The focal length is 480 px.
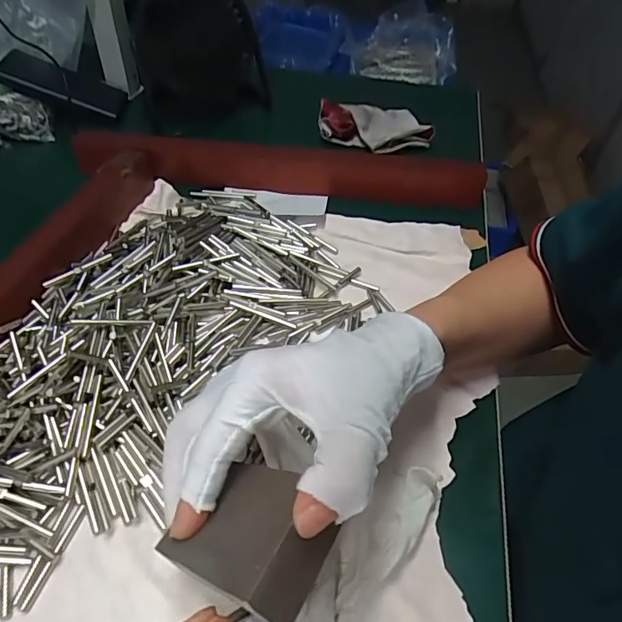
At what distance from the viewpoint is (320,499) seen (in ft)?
0.577

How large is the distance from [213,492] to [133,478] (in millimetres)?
102

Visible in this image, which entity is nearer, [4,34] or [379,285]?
[379,285]

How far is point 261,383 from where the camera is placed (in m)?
0.204

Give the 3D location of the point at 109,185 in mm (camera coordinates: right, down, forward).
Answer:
(-182, -113, 429)

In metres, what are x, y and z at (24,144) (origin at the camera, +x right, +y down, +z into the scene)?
(-0.311, -0.181, 0.517)

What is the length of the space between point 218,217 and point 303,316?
0.128 metres

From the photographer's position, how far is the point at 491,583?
253 mm

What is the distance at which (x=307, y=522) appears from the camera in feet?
0.577

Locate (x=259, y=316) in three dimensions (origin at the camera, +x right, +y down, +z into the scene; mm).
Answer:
(-38, 4, 358)

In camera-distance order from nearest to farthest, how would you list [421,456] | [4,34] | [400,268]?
[421,456], [400,268], [4,34]

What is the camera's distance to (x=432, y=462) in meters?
0.297

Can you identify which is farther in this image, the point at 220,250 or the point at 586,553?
the point at 220,250

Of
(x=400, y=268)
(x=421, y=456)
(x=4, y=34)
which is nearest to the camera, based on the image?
(x=421, y=456)

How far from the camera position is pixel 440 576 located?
255 millimetres

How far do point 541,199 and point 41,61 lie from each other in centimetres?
144.6

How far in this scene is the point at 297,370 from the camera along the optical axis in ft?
0.694

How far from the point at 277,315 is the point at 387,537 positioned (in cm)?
16.5

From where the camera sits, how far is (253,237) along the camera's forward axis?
0.407 meters

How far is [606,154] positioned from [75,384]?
1.643m

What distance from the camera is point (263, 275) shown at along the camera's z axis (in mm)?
382

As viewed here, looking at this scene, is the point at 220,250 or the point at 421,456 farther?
the point at 220,250

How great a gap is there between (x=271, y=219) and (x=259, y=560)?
303mm
